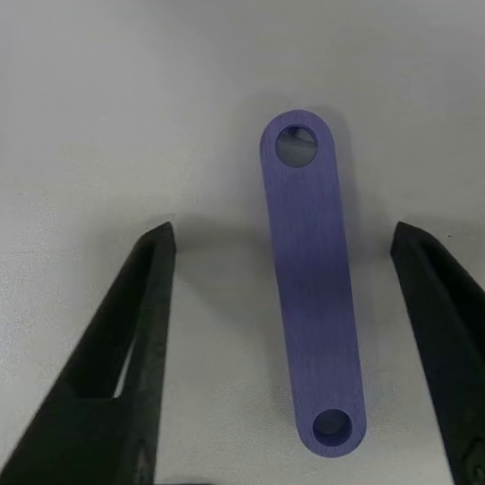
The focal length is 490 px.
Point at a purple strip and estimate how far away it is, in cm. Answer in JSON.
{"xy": [303, 192], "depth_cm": 11.8}
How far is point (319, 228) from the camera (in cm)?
11.9
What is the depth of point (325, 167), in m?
0.117
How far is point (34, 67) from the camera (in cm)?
12.3
